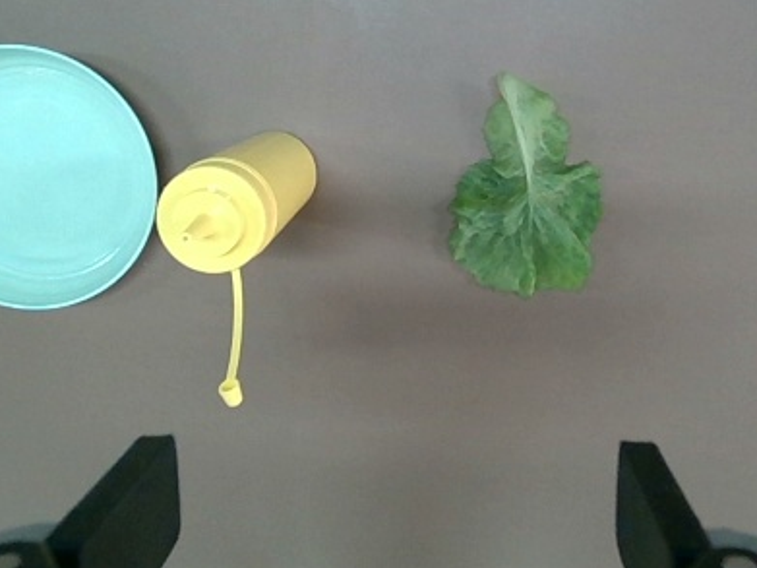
What sign is the green lettuce leaf's horizontal offset from centre if rightward counts as positive, negative or positive?
Positive.

Between the green lettuce leaf and the yellow squeeze bottle located at (237, 198), which has the smaller pixel column number, counting from the image's left edge: the yellow squeeze bottle located at (237, 198) or the green lettuce leaf?
The yellow squeeze bottle.

